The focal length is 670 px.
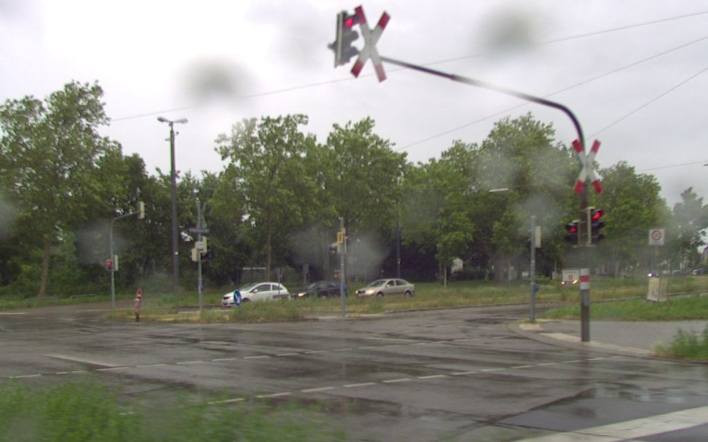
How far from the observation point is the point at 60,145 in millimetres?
43345

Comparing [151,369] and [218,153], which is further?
[218,153]

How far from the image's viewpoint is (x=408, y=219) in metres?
63.0

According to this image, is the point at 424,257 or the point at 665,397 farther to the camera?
the point at 424,257

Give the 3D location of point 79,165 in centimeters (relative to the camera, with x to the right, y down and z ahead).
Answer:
(-1788, -345, 4409)

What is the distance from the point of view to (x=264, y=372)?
1100 cm

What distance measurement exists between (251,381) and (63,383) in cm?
280

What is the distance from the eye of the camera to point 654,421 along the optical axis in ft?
82.8

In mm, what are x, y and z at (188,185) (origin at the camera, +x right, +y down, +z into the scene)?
(-13673, -2792, 55851)

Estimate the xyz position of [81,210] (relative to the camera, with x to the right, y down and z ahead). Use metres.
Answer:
(-19.34, -0.74, 47.68)

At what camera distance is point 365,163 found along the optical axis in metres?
56.9

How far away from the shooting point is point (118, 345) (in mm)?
15909

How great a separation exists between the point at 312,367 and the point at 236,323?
470 inches

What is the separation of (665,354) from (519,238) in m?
36.0

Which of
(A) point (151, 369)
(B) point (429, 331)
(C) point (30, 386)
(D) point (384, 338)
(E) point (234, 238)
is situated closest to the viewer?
(C) point (30, 386)

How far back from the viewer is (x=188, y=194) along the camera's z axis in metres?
55.4

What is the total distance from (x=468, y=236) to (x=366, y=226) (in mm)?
16269

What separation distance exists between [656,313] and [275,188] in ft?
92.8

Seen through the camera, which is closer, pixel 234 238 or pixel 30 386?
pixel 30 386

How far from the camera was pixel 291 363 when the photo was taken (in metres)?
12.2

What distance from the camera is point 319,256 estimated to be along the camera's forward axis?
212ft

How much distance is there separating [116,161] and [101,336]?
30.6 metres

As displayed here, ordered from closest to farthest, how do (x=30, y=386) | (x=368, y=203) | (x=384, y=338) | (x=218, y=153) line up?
(x=30, y=386) → (x=384, y=338) → (x=218, y=153) → (x=368, y=203)
